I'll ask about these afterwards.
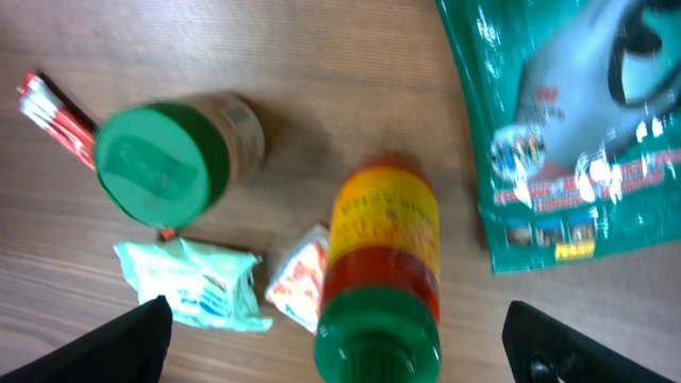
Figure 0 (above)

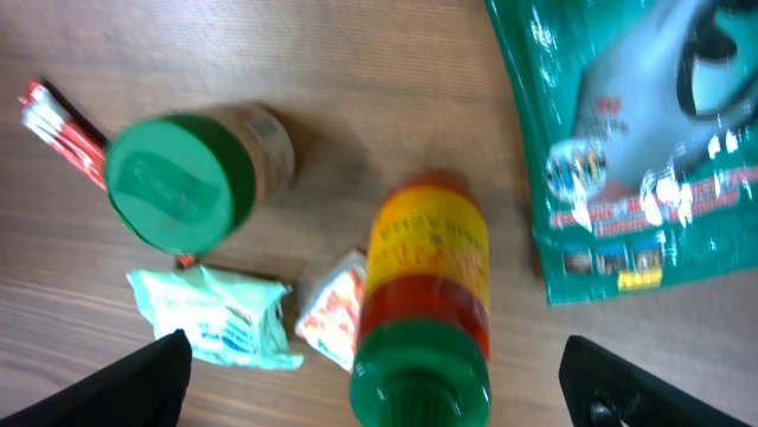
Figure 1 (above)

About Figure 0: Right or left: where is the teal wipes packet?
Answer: left
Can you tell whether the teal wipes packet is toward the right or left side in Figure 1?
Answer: left
